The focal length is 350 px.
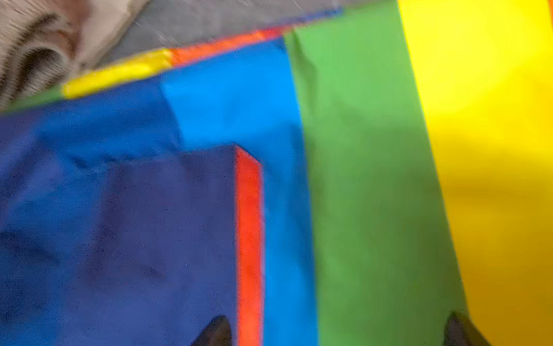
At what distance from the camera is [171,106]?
21.0cm

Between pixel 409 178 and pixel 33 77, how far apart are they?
0.31 metres

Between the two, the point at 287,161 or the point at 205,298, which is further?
the point at 287,161

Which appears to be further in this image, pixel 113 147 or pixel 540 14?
pixel 113 147

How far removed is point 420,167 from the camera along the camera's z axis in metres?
0.18

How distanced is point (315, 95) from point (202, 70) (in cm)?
6.6

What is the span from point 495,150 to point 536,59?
49 millimetres

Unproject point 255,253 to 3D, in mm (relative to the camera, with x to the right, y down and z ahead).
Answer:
(-9, 37, 185)

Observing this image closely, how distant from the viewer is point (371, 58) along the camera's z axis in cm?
19.0

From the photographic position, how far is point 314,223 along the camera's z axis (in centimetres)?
19.2

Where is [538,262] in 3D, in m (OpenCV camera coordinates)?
(0.119, 0.038, 0.144)

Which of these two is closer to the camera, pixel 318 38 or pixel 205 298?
pixel 205 298

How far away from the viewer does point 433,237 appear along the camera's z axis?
0.552ft

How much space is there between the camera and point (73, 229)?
0.20 m

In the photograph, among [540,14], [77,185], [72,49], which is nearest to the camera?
[540,14]

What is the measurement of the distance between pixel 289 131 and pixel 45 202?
0.447ft

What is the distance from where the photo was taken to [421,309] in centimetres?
16.1

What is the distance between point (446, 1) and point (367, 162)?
0.302ft

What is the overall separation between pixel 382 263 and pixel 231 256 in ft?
0.25

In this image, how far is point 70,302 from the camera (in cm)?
16.9

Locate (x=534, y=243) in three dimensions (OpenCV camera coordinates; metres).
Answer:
(0.119, 0.031, 0.146)

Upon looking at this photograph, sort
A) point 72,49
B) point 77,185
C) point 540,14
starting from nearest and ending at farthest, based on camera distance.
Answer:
point 540,14, point 77,185, point 72,49

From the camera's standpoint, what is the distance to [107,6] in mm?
329
